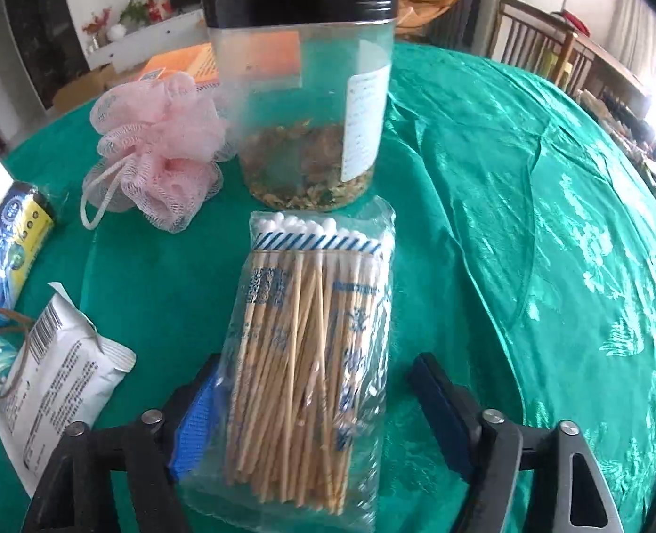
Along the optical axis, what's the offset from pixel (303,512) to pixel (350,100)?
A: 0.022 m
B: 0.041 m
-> B: 0.041 m
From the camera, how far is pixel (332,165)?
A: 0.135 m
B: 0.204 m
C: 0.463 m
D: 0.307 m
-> A: 0.135 m
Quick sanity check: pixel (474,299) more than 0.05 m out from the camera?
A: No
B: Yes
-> B: Yes
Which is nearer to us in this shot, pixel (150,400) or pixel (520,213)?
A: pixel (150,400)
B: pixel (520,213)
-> A: pixel (150,400)
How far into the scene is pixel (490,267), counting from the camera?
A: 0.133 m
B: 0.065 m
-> A: 0.133 m
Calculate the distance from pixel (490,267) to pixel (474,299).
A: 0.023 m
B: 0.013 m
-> A: 0.023 m
